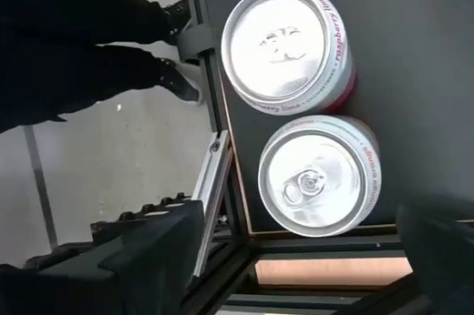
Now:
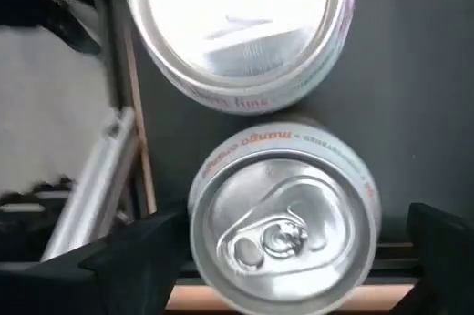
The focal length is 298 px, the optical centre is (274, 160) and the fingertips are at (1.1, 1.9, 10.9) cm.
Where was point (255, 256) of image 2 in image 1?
[297, 195]
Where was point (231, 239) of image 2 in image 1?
[281, 186]
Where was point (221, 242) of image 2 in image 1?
[276, 188]
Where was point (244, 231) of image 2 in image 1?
[288, 180]
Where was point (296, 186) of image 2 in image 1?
[317, 150]
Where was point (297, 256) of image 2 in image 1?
[322, 194]
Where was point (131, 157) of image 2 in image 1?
[228, 163]
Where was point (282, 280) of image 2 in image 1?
[315, 211]
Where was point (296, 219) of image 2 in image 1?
[318, 170]
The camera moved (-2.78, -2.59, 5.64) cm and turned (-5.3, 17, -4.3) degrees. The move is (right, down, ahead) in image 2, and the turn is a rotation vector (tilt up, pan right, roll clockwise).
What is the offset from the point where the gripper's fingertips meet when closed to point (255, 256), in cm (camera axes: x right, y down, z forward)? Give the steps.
In image 1: (297, 195)
Lens distortion: small
Without the rotation = (297, 195) rotated by (5.3, -17, 4.3) degrees = (206, 166)
Parallax in y = 166 - 256 = -90 px
Pixels from centre = 166 - 160 = 6 px
Depth = (focal length * move down - pixels from centre * move ahead) / parallax = (298 * (-2.59) - 6 * 5.64) / (-90) = (-771.82 - 33.84) / (-90) = -805.66 / (-90) = 9.0 cm
Right of the camera = (x - centre x) * depth / focal length = (255 - 274) * 9.0 / 298 = -0.6 cm
Down from the camera = (y - centre y) * depth / focal length = (256 - 160) * 9.0 / 298 = 2.9 cm
From the fingertips = (right, down, depth) - fingertips = (-0.6, 2.9, 9.0) - (1.1, 1.9, 10.9) = (-1.7, 1.0, -1.9) cm
Would closing now pinch that exact spot? yes
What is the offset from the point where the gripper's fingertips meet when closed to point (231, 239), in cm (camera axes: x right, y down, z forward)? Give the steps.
In image 1: (281, 186)
Lens distortion: small
Without the rotation = (281, 186) rotated by (5.3, -17, 4.3) degrees = (190, 156)
Parallax in y = 156 - 239 = -83 px
Pixels from centre = 156 - 160 = -4 px
Depth = (focal length * move down - pixels from centre * move ahead) / parallax = (298 * (-2.59) - (-4) * 5.64) / (-83) = (-771.82 - (-22.56)) / (-83) = -749.26 / (-83) = 9.0 cm
Right of the camera = (x - centre x) * depth / focal length = (231 - 274) * 9.0 / 298 = -1.3 cm
Down from the camera = (y - centre y) * depth / focal length = (239 - 160) * 9.0 / 298 = 2.4 cm
From the fingertips = (right, down, depth) - fingertips = (-1.3, 2.4, 9.0) - (1.1, 1.9, 10.9) = (-2.4, 0.5, -1.9) cm
Would closing now pinch that exact spot? maybe
